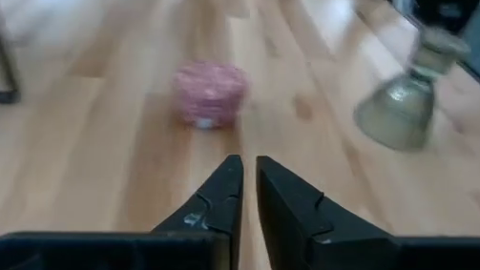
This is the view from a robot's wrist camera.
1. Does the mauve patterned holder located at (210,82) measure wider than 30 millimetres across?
yep
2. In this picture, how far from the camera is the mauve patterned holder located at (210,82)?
approximately 247 millimetres
